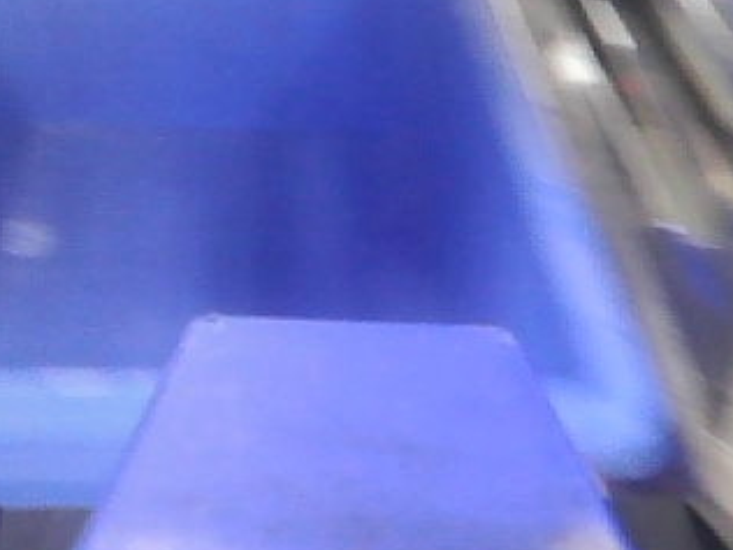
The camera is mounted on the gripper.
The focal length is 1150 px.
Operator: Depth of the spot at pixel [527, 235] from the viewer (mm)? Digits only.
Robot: 479
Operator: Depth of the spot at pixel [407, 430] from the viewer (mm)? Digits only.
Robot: 94
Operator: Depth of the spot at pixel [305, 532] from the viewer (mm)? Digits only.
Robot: 78
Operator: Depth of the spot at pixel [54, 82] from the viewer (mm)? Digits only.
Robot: 774
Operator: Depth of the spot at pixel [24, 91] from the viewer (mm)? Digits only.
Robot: 775
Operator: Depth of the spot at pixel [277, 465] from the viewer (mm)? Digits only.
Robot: 87
